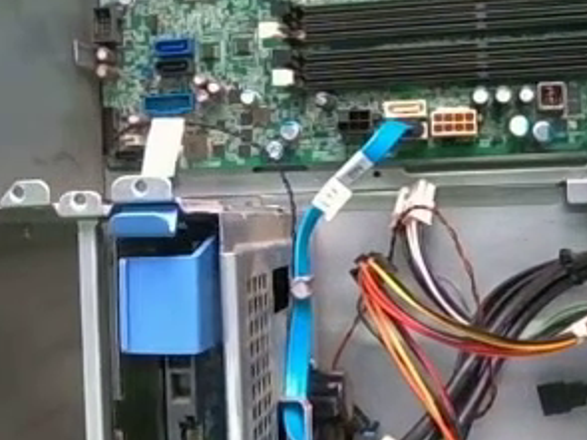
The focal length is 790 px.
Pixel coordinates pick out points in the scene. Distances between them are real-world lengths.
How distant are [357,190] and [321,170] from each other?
19mm

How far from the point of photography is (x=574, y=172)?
13.04 inches

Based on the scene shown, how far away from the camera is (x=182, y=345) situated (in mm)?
211

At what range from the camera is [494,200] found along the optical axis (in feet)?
1.112

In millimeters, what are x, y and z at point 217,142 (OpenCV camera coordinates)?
(-33, -35, 353)

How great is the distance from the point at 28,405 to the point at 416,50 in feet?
0.686

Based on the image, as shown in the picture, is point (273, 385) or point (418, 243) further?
point (418, 243)

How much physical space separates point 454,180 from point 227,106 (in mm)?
105

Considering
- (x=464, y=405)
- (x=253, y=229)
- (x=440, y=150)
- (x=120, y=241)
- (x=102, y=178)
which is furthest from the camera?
(x=102, y=178)

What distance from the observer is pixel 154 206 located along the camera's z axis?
0.697 feet

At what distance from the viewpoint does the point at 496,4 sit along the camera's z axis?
0.323 metres

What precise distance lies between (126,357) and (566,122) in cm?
20.6

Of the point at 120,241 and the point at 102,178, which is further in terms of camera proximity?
the point at 102,178

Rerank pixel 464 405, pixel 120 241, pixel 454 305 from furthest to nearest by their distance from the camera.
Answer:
pixel 454 305 > pixel 464 405 > pixel 120 241

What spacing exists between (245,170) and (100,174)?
0.232ft

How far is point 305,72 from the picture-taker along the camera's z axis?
1.108 feet

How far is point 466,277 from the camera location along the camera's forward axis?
34.0 cm

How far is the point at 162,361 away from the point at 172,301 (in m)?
0.018

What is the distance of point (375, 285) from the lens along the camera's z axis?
0.965 feet

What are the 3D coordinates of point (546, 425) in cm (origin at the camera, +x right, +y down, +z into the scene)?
(11.1, 9.0, 34.2)

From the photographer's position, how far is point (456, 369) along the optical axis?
0.953 feet

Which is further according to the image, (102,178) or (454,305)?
(102,178)

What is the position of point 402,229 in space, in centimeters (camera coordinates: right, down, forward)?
(4.7, 0.4, 33.4)
